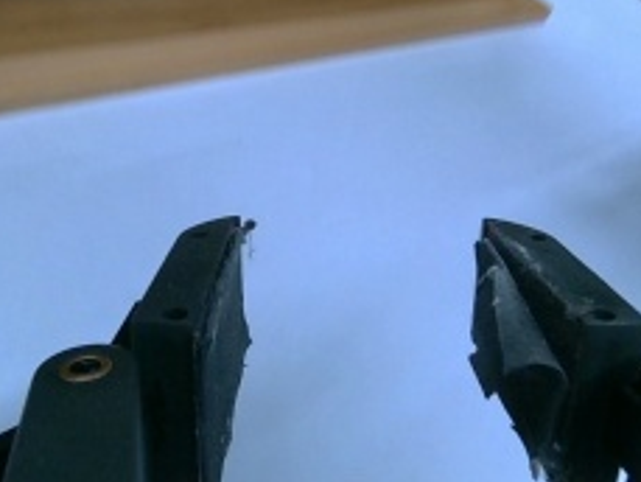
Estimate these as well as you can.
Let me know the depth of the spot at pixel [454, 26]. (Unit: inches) About 14.1 in
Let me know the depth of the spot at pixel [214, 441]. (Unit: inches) About 3.0 in
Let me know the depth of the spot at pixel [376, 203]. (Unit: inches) About 10.0 in
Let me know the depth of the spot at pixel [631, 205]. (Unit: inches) About 12.4 in
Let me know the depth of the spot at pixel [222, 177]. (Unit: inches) About 9.3 in
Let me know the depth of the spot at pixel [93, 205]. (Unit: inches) About 8.2 in
